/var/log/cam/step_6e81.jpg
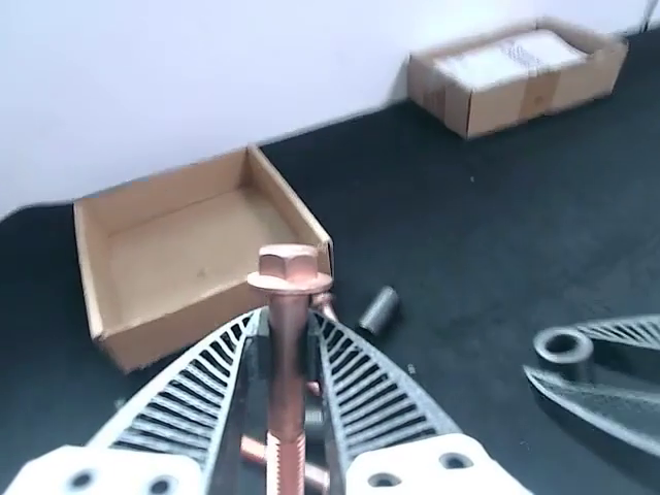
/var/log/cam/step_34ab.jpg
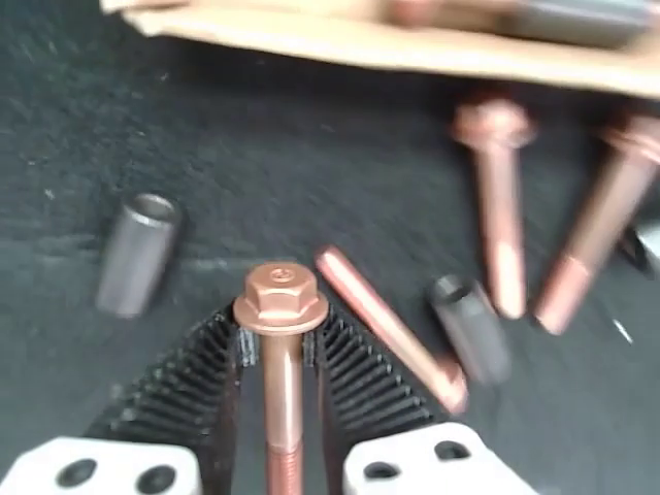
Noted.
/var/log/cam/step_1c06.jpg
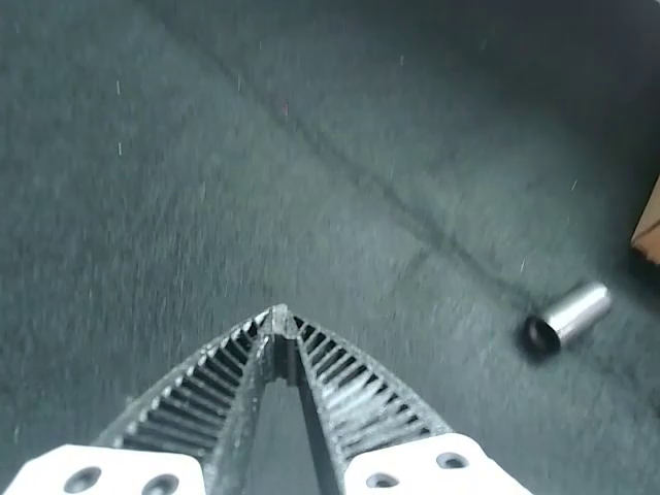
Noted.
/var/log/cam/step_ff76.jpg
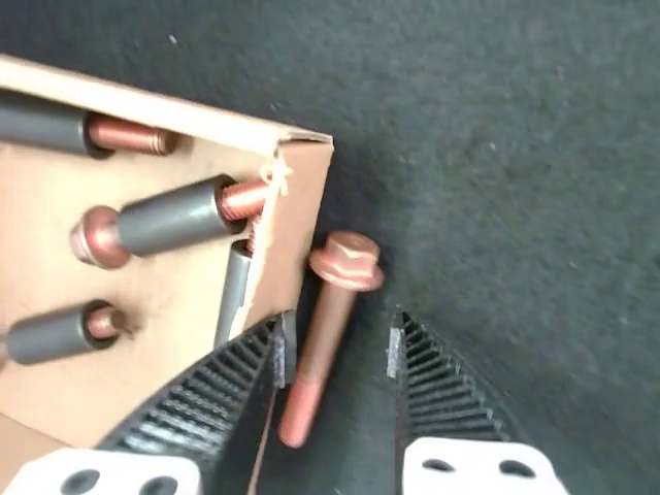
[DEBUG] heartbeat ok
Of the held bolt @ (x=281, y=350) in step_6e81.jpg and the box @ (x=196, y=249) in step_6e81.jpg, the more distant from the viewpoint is the box.
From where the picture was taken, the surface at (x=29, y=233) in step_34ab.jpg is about 14.2 centimetres away.
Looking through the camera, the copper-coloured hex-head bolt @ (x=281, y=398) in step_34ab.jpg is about 12.6 centimetres away.
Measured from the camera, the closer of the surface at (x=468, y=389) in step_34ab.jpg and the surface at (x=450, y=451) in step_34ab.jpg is the surface at (x=450, y=451) in step_34ab.jpg.
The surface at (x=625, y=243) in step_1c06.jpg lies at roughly 22.6 centimetres from the camera.
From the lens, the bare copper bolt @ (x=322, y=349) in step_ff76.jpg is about 14.2 centimetres away.
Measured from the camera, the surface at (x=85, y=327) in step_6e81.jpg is 32.4 centimetres away.
